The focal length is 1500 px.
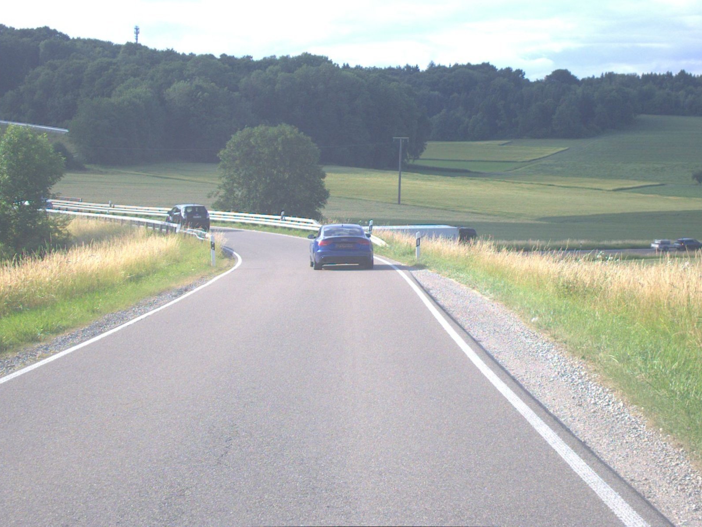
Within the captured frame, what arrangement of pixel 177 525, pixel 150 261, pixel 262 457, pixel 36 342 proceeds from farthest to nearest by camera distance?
pixel 150 261
pixel 36 342
pixel 262 457
pixel 177 525

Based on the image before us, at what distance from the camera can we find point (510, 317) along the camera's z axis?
85.6ft

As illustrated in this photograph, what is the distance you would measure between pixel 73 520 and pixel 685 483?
3873 millimetres

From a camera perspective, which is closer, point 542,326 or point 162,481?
point 162,481

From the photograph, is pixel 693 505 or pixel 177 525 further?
pixel 693 505

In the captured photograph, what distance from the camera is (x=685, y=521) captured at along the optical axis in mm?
8231

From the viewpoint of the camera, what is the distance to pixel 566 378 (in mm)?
16296

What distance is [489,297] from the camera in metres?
31.9

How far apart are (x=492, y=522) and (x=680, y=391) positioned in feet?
20.5

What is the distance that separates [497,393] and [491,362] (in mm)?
3136

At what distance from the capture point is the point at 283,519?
8.02m

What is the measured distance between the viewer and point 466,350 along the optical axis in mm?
18786

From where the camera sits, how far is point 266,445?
10.8 meters

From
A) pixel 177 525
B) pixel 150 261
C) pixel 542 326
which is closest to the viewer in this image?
pixel 177 525

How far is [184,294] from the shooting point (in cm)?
3269

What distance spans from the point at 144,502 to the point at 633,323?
15.3 metres

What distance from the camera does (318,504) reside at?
27.5 feet

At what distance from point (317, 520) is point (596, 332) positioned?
13.2m

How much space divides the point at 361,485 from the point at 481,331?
13902 mm

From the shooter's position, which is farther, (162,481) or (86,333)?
(86,333)

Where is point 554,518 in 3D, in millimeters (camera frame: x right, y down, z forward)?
(1095, 1362, 8092)

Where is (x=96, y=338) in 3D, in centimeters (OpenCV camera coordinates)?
(-357, 105, 2118)

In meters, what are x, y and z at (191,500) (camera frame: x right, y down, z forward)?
(-0.91, 1.33, 8.52)
